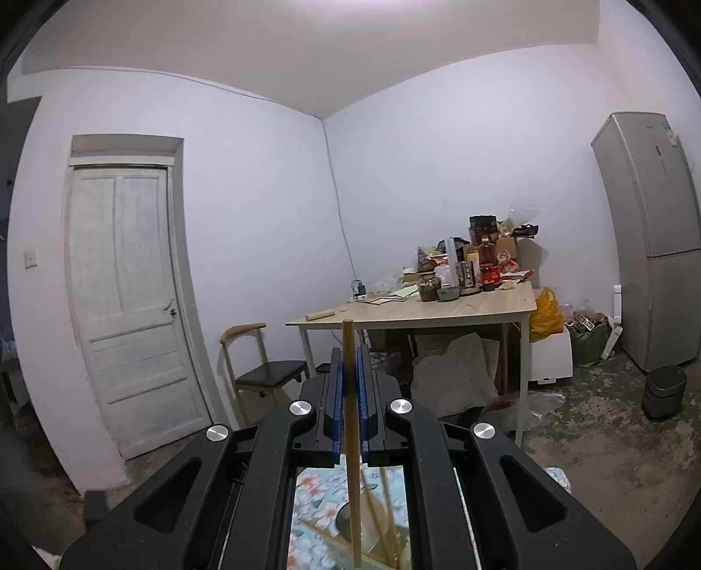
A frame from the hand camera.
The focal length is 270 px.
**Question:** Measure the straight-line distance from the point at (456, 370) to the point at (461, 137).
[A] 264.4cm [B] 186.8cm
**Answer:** [B] 186.8cm

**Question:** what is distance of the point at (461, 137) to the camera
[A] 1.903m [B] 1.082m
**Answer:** [A] 1.903m

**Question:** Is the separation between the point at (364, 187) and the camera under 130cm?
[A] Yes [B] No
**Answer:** [B] No

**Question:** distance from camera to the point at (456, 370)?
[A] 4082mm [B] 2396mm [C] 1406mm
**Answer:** [C] 1406mm

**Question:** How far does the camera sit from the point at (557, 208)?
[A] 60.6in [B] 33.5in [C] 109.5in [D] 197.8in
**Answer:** [A] 60.6in

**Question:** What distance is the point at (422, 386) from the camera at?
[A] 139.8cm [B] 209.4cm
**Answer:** [A] 139.8cm

